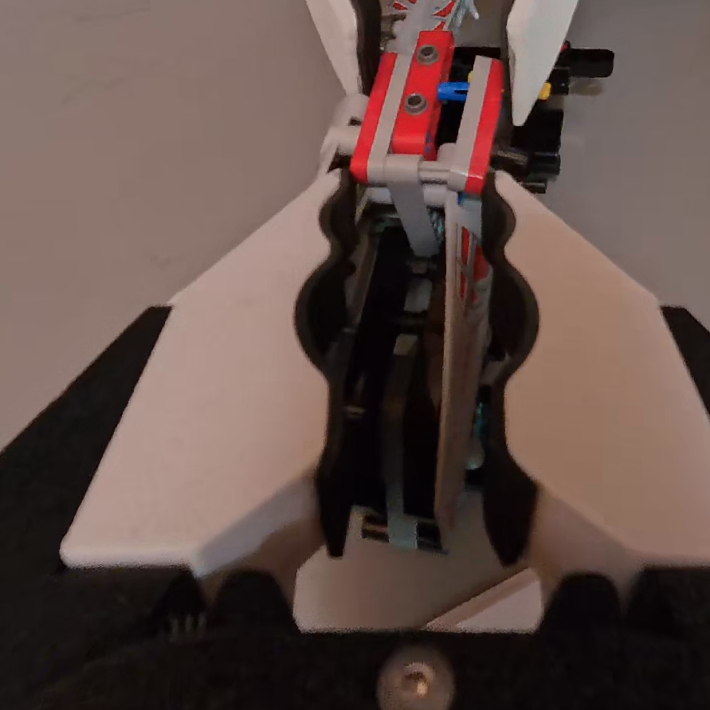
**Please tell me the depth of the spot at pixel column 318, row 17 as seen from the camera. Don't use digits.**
six inches

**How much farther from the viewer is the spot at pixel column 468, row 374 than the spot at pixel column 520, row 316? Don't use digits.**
two inches

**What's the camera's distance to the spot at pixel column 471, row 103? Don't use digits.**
six inches

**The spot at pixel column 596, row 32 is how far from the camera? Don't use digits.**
ten inches

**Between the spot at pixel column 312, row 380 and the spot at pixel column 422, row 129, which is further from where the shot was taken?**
the spot at pixel column 422, row 129

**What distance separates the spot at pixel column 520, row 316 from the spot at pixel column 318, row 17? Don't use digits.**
four inches

